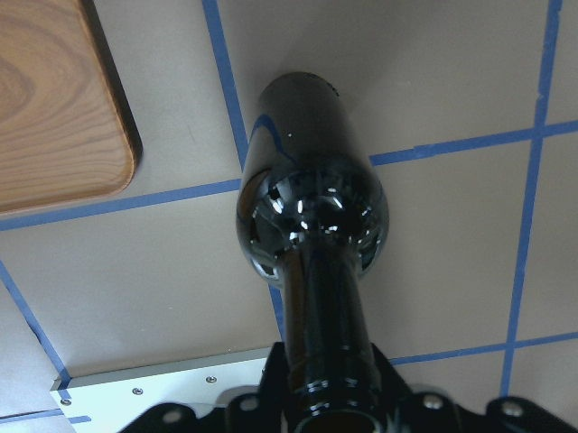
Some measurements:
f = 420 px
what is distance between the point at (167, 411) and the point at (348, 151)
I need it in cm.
Around 13.2 centimetres, point to point.

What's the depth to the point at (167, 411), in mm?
Roughly 107 millimetres from the viewpoint.

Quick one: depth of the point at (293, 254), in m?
Close to 0.165 metres.

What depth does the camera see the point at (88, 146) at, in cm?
32.4 centimetres.

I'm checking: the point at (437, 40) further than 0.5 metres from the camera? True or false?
False

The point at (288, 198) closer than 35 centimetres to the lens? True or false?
True

